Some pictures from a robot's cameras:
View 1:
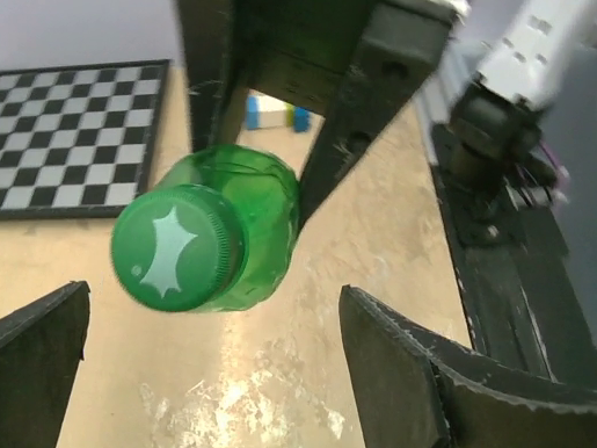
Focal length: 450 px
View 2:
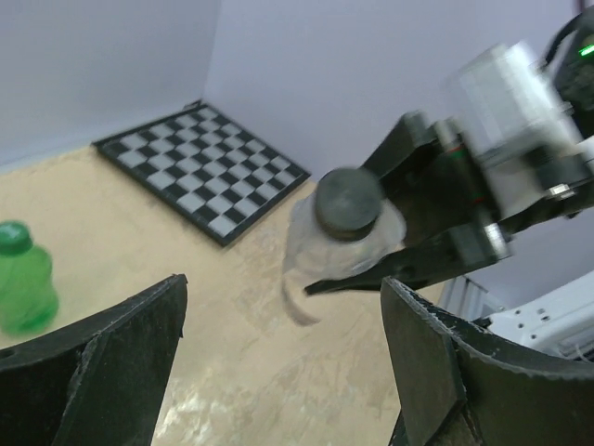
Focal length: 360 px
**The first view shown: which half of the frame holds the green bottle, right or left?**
left

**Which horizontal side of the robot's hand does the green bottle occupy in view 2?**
left

